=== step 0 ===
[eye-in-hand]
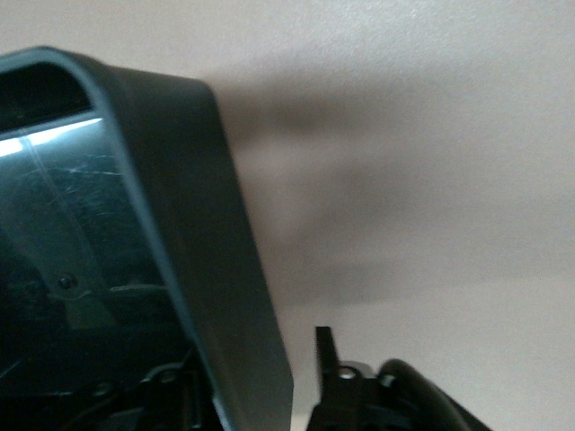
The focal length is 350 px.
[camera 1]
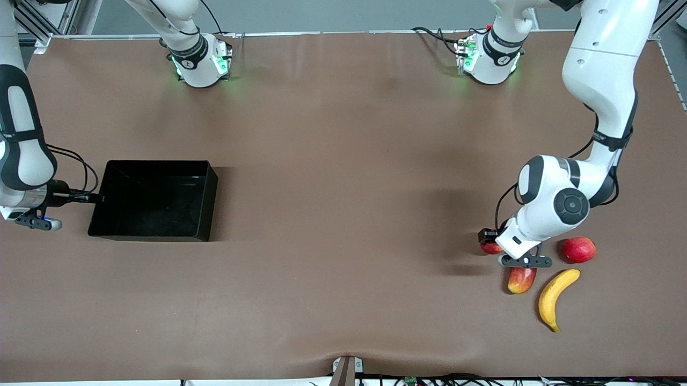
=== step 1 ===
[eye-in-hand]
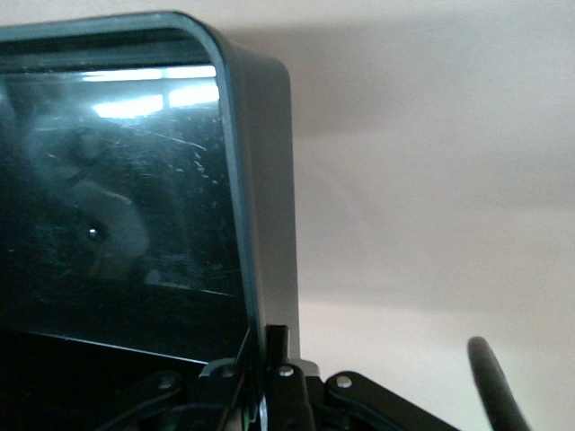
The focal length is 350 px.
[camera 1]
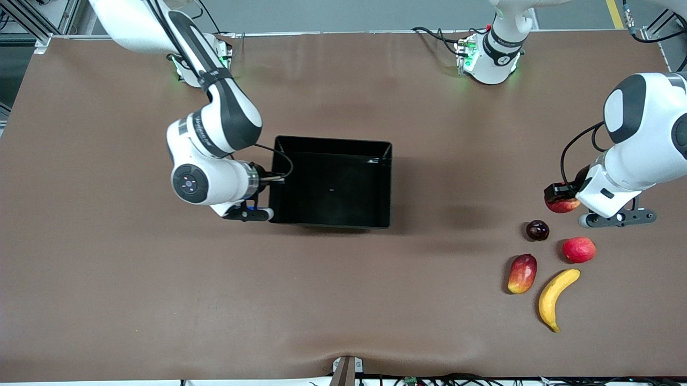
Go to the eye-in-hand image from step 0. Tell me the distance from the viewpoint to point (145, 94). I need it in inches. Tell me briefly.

Point (145, 94) lies at roughly 4.3in from the camera.

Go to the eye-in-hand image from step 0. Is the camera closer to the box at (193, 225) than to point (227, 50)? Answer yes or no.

Yes

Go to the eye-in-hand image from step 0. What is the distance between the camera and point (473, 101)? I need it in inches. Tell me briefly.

The distance from the camera to point (473, 101) is 6.4in.

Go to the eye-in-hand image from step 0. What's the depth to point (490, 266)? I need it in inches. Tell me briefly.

In camera coordinates, point (490, 266) has a depth of 7.7in.

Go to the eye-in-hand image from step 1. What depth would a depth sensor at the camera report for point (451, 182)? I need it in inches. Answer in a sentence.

Seen from the camera, point (451, 182) lies at a depth of 11.1in.

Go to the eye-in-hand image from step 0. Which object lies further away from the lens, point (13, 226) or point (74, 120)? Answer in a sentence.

Comparing how far point (13, 226) and point (74, 120) are from the camera, the farther is point (13, 226).

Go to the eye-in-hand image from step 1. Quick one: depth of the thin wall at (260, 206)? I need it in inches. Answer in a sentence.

The distance from the camera to the thin wall at (260, 206) is 4.8in.

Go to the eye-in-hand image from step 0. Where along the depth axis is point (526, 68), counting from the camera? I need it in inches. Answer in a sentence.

The distance between the camera and point (526, 68) comes out to 6.1in.

